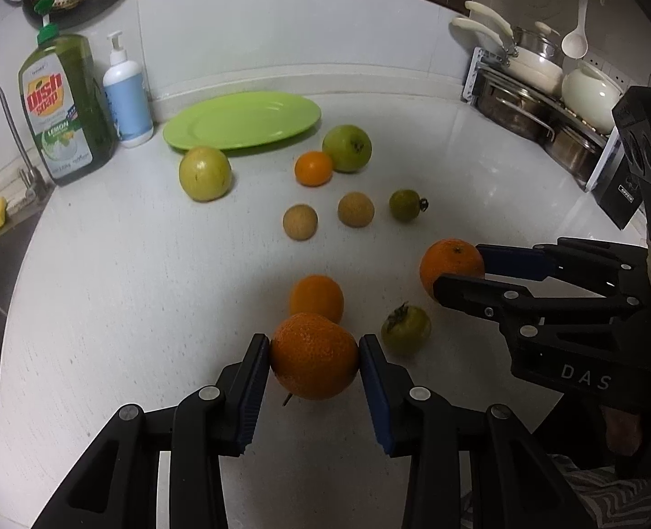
Farther one, the dried calyx located at (401, 315) or the large round orange located at (314, 357)? Tell me briefly.
The dried calyx is the more distant one.
Farther one, the smaller orange located at (315, 298) or pixel (499, 149)? Tell me briefly.
Pixel (499, 149) is the more distant one.
Farther one, pixel (401, 494) or pixel (228, 297)? Tell me briefly.
Pixel (228, 297) is the more distant one.
Farther one, pixel (371, 183) or pixel (389, 268)? Tell me briefly.
Pixel (371, 183) is the more distant one.
